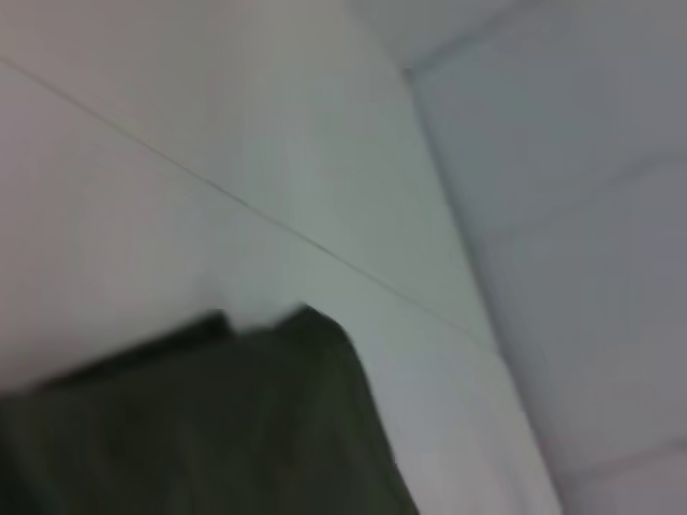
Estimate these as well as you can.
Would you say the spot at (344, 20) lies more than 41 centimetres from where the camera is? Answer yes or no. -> Yes.
